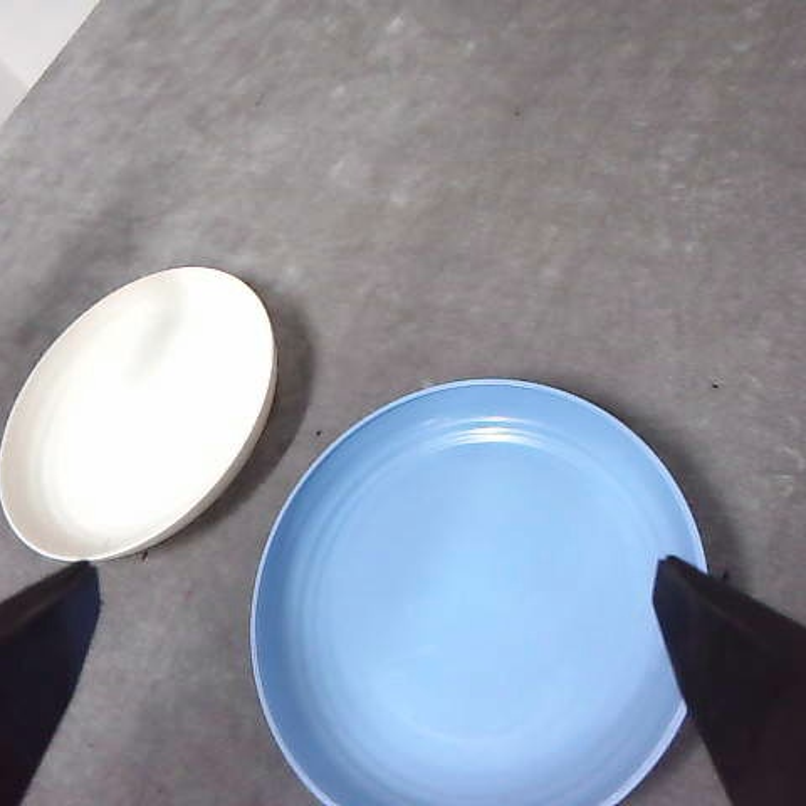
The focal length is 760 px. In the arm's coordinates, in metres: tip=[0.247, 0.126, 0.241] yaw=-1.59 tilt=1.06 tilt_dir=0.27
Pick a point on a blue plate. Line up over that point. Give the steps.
Blue plate: at (457, 647)
Going straight down, the gripper lands at: (623, 778)
Offset right in the image ≈ -0.062 m
Offset up in the image ≈ 0.057 m
Image right, in the arm's axes = (cos(yaw), sin(yaw)) = (cos(-1.59), sin(-1.59)) = (-0.019, -1.000)
Image up, in the arm's axes = (-sin(yaw), cos(yaw)) = (1.000, -0.019)
Move = offset right * image right + offset up * image up = -0.062 * (-0.019, -1.000) + 0.057 * (1.000, -0.019) = (0.058, 0.061) m
Target = tip + move = (0.247, 0.126) + (0.058, 0.061) = (0.305, 0.187) m
Distance to move = sqrt(0.058^2 + 0.061^2) = 0.084 m
Lined up to begin with (within 0.02 m)? 0.084 >= 0.02, so no
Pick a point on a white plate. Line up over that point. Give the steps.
White plate: at (140, 412)
Going straight down, the gripper lands at: (623, 778)
Offset right in the image ≈ -0.260 m
Offset up in the image ≈ 0.226 m
Image right, in the arm's axes = (cos(yaw), sin(yaw)) = (cos(-1.59), sin(-1.59)) = (-0.019, -1.000)
Image up, in the arm's axes = (-sin(yaw), cos(yaw)) = (1.000, -0.019)
Move = offset right * image right + offset up * image up = -0.260 * (-0.019, -1.000) + 0.226 * (1.000, -0.019) = (0.231, 0.256) m
Target = tip + move = (0.247, 0.126) + (0.231, 0.256) = (0.478, 0.382) m
Distance to move = sqrt(0.231^2 + 0.256^2) = 0.345 m
Lined up to begin with (within 0.02 m)? 0.345 >= 0.02, so no
